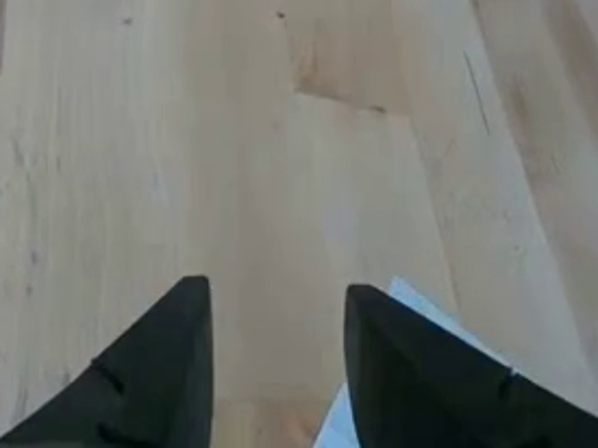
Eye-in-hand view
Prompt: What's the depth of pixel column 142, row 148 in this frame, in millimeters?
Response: 180 millimeters or so.

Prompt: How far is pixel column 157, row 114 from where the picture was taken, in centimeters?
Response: About 18.7 centimeters from the camera.

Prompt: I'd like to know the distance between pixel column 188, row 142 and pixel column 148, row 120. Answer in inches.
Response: My estimate is 0.5 inches.

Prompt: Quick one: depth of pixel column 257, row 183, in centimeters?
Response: Looks like 19.4 centimeters.

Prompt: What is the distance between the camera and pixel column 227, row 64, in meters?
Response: The camera is 0.208 meters from pixel column 227, row 64.

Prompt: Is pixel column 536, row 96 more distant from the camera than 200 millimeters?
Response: Yes

